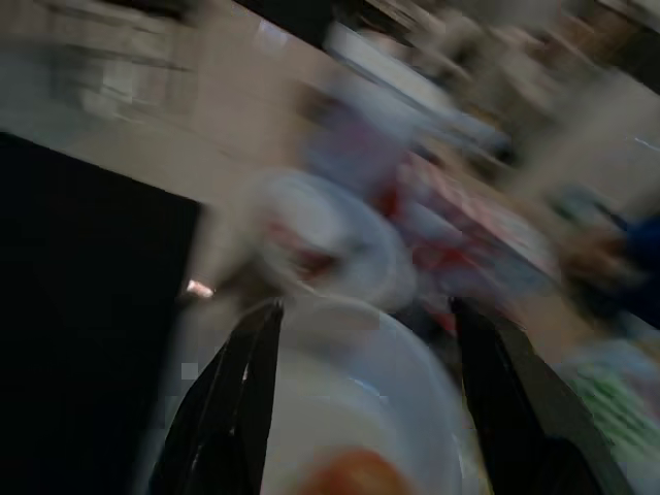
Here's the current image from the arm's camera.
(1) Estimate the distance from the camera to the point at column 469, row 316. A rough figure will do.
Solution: approx. 9 cm
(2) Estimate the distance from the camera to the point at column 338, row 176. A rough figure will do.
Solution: approx. 40 cm
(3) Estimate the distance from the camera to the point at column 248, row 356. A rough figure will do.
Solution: approx. 8 cm
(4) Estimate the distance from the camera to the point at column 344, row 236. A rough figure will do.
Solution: approx. 36 cm
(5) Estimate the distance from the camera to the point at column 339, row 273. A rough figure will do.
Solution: approx. 32 cm
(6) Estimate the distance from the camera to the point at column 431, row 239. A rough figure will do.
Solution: approx. 39 cm
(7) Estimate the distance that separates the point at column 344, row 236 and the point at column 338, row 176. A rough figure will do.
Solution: approx. 7 cm
